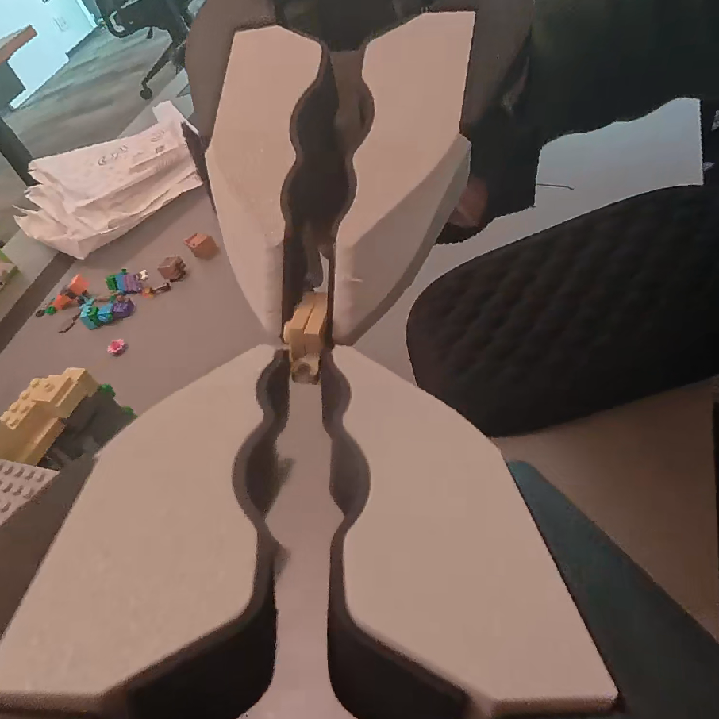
the point at (15,676) distance from lens = 2.3 inches
nearer item, the point at (73,312) vs the point at (505,242) = The point at (505,242)
the point at (439,122) z distance from camera = 6.1 inches
depth of the point at (31,538) = 3.0 inches
the point at (143,300) depth from viewpoint = 21.4 inches
